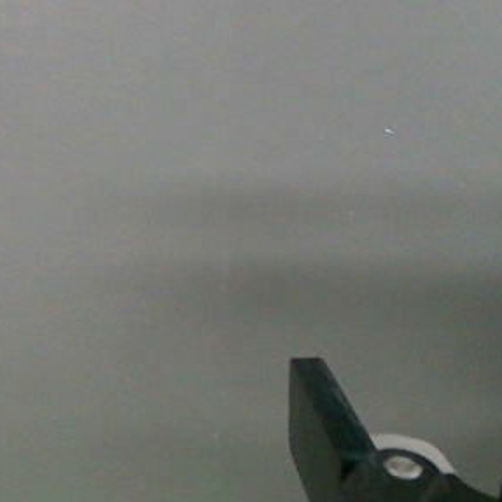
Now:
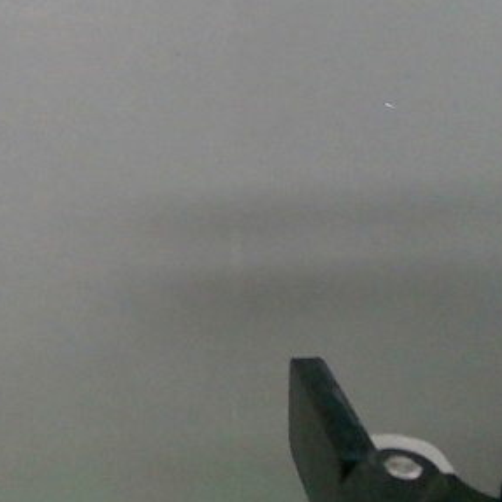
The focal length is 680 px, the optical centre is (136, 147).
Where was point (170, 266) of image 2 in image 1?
[157, 284]
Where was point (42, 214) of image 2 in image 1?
[29, 225]
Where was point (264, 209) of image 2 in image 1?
[256, 229]
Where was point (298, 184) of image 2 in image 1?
[291, 206]
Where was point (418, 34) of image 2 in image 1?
[421, 57]
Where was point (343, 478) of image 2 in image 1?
on the gripper
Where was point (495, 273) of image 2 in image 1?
[490, 304]
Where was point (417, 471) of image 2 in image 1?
on the gripper
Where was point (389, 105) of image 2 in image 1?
[388, 129]
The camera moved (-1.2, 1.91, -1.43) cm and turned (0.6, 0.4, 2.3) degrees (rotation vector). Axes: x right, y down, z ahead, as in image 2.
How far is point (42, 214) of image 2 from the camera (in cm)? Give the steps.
Same point in image 1: (29, 225)
Lens distortion: small
Corrected for the turn = (29, 225) rotated by (-0.6, -0.4, -2.3) degrees = (27, 237)
Parallax in y = 237 - 214 = 23 px
Pixels from centre = 237 - 147 = 90 px
Depth = (focal length · move down - pixels from centre · move ahead) / parallax = (680 · 1.91 - 90 · (-1.43)) / 23 = (1298.8 - (-128.7)) / 23 = 1427.5 / 23 = 62.1 cm
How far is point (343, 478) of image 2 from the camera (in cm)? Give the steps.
Same point in image 1: it moves with the camera, so can't triangulate
Depth ≈ 11.4 cm
